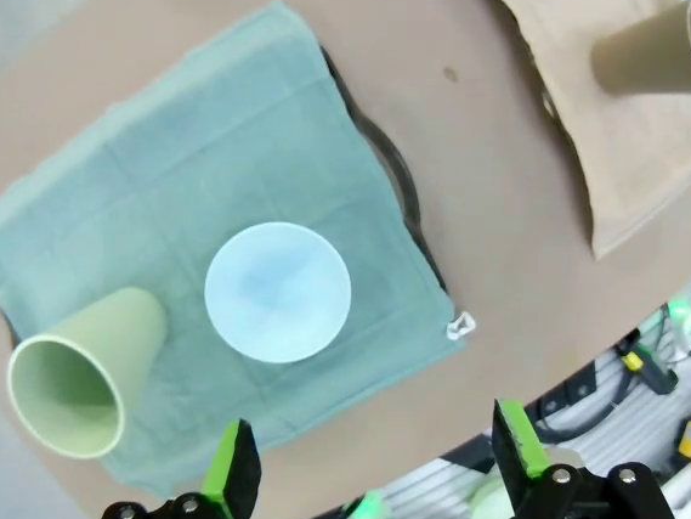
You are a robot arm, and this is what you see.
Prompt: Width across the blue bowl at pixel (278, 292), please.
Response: 4.5in

